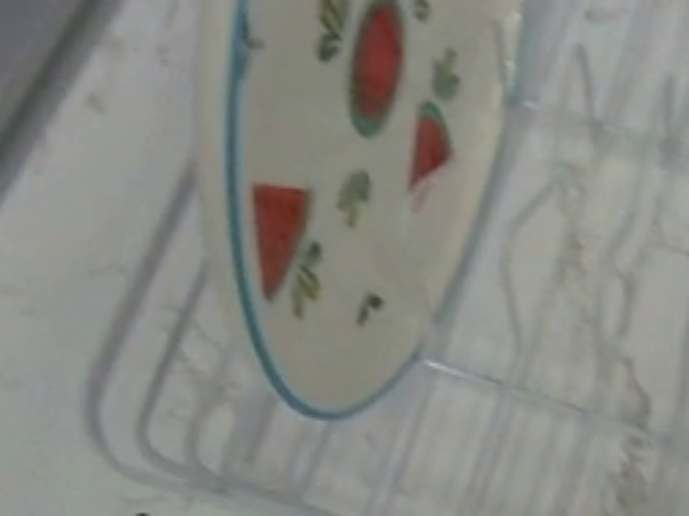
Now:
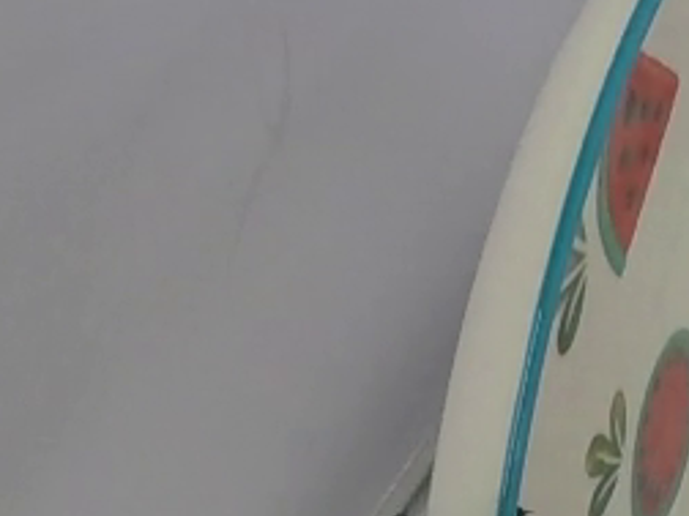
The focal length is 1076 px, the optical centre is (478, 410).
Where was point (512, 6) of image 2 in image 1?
out of view
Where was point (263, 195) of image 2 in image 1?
out of view
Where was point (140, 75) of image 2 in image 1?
out of view
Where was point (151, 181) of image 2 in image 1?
out of view
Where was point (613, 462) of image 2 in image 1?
moved
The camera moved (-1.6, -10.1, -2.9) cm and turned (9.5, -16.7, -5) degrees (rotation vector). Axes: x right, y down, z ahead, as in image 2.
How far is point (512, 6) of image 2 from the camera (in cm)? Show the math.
Match in image 1: out of view, so can't triangulate
Depth: about 43.8 cm
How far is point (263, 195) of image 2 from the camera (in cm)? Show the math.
Match in image 1: out of view, so can't triangulate
Depth: about 36.6 cm
